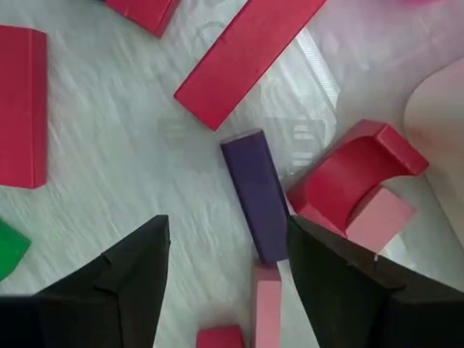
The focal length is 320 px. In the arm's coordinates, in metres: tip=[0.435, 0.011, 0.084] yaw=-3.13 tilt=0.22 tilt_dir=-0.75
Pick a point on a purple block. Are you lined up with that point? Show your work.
Purple block: pixel (246, 155)
Going straight down, the gripper lands at: (238, 183)
Error right in the image ≈ 0.003 m
Error up in the image ≈ 0.016 m
Image right, in the arm's axes = (cos(yaw), sin(yaw)) = (cos(-3.13), sin(-3.13)) = (-1.000, -0.012)
Image up, in the arm's axes = (-sin(yaw), cos(yaw)) = (0.012, -1.000)
Move = error right × image right + error up × image up = 0.003 × (-1.000, -0.012) + 0.016 × (0.012, -1.000) = (-0.003, -0.016) m
New position = tip + move = (0.435, 0.011) + (-0.003, -0.016) = (0.432, -0.005) m
Length of the move = √((-0.003)² + (-0.016)²) = 0.016 m
Lined up (within 0.02 m)? 0.016 < 0.02, so yes
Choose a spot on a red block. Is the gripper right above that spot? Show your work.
Red block: pixel (14, 44)
Going straight down, the gripper lands at: (238, 183)
Error right in the image ≈ -0.121 m
Error up in the image ≈ 0.073 m
Image right, in the arm's axes = (cos(yaw), sin(yaw)) = (cos(-3.13), sin(-3.13)) = (-1.000, -0.012)
Image up, in the arm's axes = (-sin(yaw), cos(yaw)) = (0.012, -1.000)
Move = error right × image right + error up × image up = -0.121 × (-1.000, -0.012) + 0.073 × (0.012, -1.000) = (0.122, -0.072) m
New position = tip + move = (0.435, 0.011) + (0.122, -0.072) = (0.557, -0.061) m
Length of the move = √(0.122² + (-0.072)²) = 0.142 m
Lined up (within 0.02 m)? 0.142 ≥ 0.02, so no
